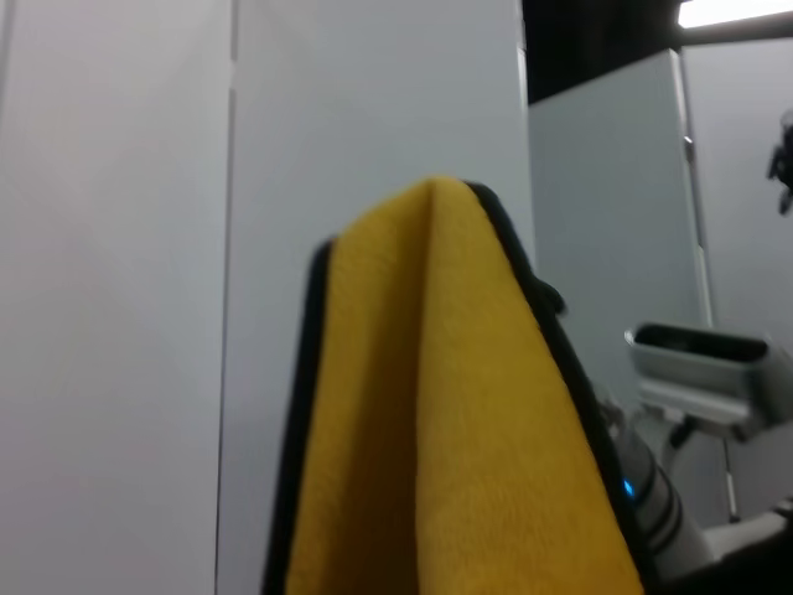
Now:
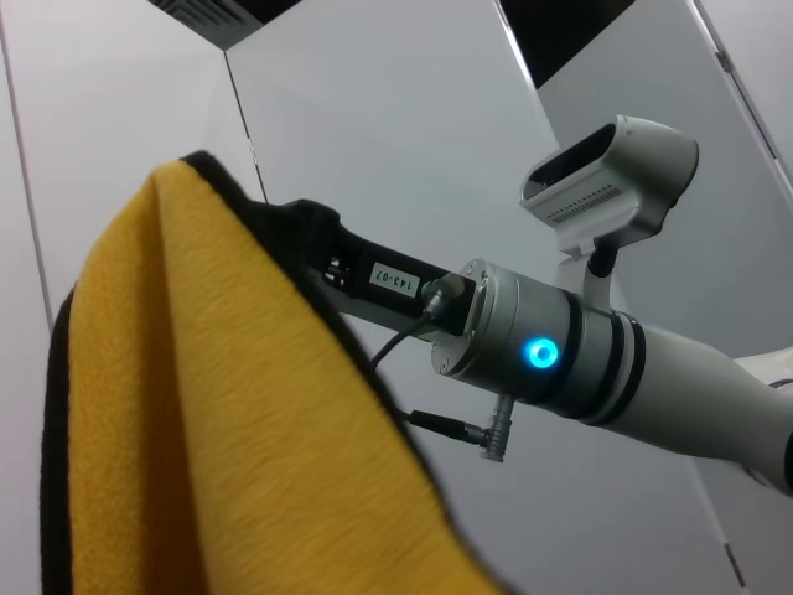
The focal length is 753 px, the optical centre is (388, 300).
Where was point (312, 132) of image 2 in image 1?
[296, 77]
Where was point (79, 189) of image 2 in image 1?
[49, 55]
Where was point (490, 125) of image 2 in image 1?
[471, 136]
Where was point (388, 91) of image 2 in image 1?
[384, 66]
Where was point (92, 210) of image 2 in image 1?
[55, 81]
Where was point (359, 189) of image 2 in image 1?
[327, 151]
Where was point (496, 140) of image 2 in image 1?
[473, 152]
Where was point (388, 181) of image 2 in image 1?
[357, 154]
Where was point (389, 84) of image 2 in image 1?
[387, 60]
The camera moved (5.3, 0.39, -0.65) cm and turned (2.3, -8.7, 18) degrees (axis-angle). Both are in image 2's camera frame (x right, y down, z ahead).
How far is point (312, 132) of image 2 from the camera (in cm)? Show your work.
In image 1: (296, 77)
Lens distortion: small
Without the rotation = (296, 77) rotated by (-2.3, 8.7, -18) degrees = (351, 132)
Shift in x = 351 − 312 = 39 px
Pixels from centre = 351 − 388 = -37 px
Depth = (focal length × move right − pixels from centre × move ahead) ÷ shift = (753 × 5.3 − (-37) × (-0.65)) ÷ 39 = (3990.9 − 24.05) ÷ 39 = 3966.85 ÷ 39 = 101.7 cm
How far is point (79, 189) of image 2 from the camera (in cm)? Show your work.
In image 1: (49, 55)
Lens distortion: small
Without the rotation = (49, 55) rotated by (-2.3, 8.7, -18) degrees = (130, 192)
Shift in x = 130 − 79 = 51 px
Pixels from centre = 130 − 388 = -258 px
Depth = (focal length × move right − pixels from centre × move ahead) ÷ shift = (753 × 5.3 − (-258) × (-0.65)) ÷ 51 = (3990.9 − 167.7) ÷ 51 = 3823.2 ÷ 51 = 75.0 cm
